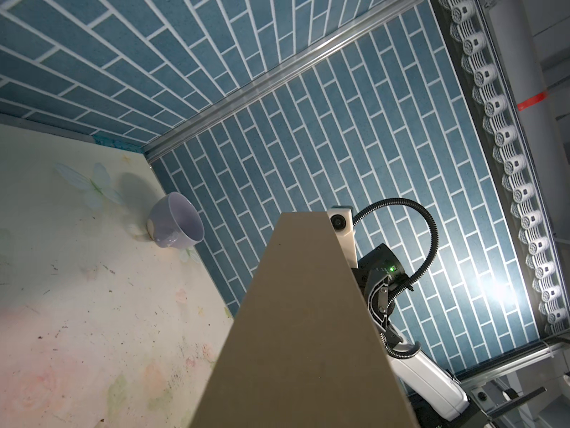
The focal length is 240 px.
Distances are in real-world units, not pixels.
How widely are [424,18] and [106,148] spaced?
0.838 meters

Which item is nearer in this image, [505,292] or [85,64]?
[85,64]

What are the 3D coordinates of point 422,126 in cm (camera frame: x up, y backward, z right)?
(22.9, -68.4, 39.0)

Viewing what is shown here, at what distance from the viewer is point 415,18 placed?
2.185 ft

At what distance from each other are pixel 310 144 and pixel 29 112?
21.96 inches

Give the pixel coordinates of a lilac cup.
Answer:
[177, 225]

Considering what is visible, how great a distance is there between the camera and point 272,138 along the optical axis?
70.5 cm

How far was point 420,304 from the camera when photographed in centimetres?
72.0

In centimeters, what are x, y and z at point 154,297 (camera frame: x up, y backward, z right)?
(-14.9, -45.4, -24.7)

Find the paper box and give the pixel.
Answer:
(305, 334)

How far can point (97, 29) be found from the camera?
1.112ft

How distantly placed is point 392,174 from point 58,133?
2.469ft

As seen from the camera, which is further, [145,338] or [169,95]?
[169,95]

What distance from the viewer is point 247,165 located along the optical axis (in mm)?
715

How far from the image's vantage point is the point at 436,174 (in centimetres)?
69.1

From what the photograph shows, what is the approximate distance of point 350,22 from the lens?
25.25 inches

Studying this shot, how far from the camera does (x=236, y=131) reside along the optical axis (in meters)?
0.709

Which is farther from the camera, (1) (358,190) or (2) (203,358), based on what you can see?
(1) (358,190)

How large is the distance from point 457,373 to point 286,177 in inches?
32.02
